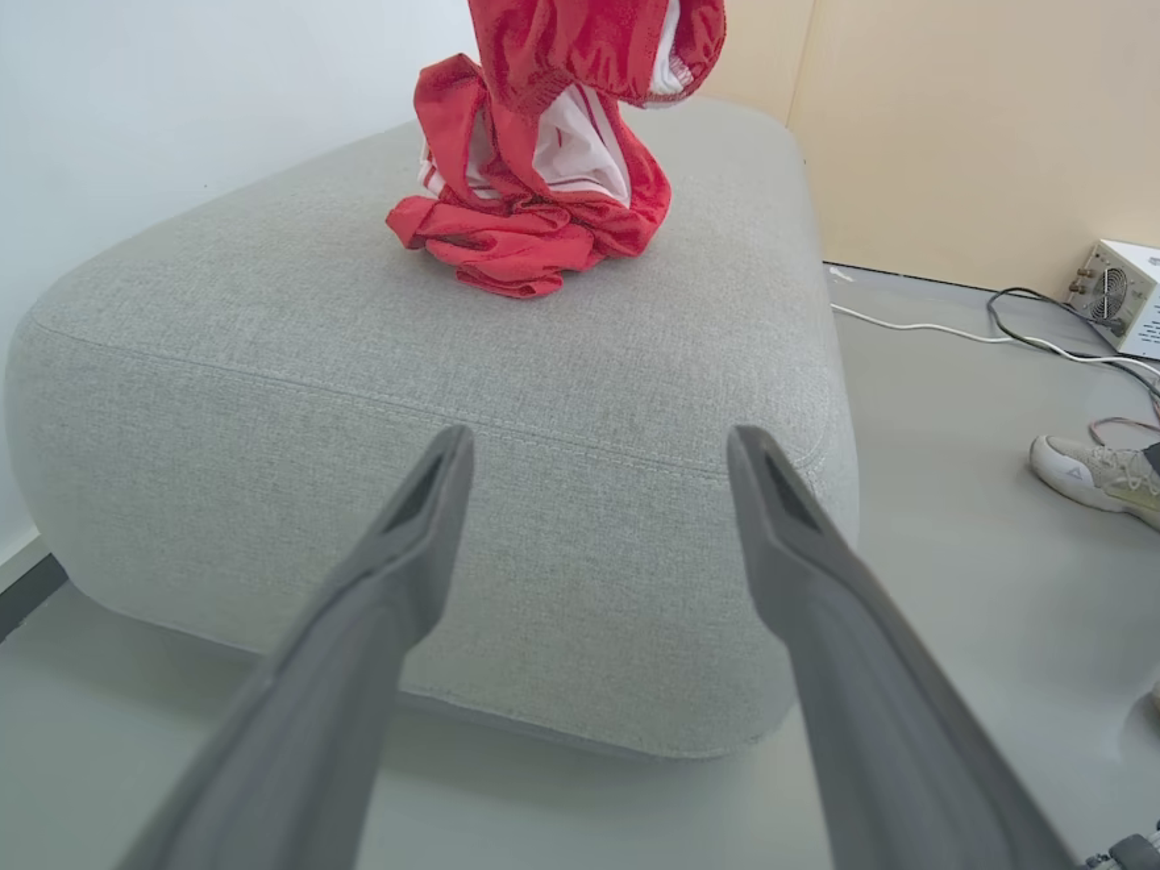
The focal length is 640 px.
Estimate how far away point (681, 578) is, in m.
0.347
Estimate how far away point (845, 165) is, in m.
1.365
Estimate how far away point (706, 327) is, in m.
0.409
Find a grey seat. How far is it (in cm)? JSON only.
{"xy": [437, 356], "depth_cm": 36.3}
